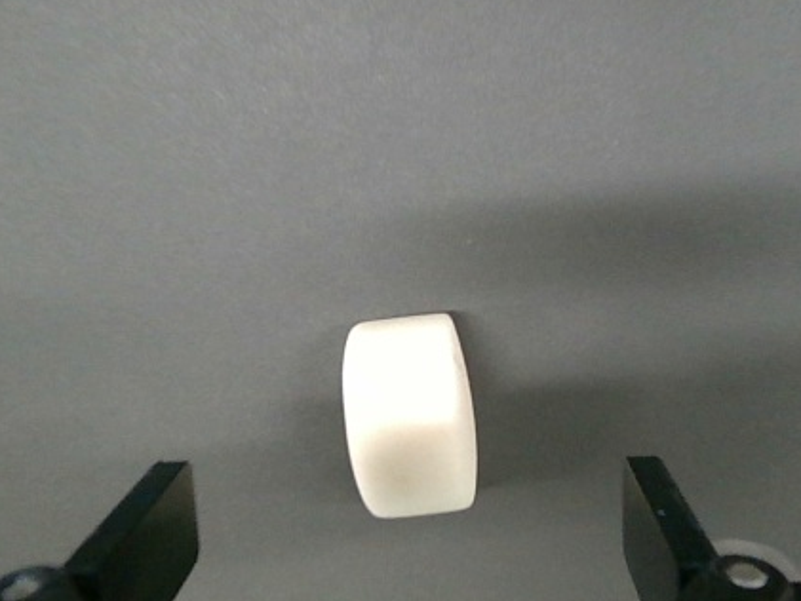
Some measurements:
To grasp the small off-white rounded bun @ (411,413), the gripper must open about 3.7 cm.
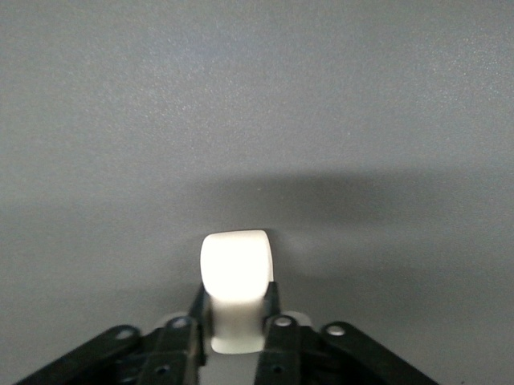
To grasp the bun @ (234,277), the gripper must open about 2.6 cm.
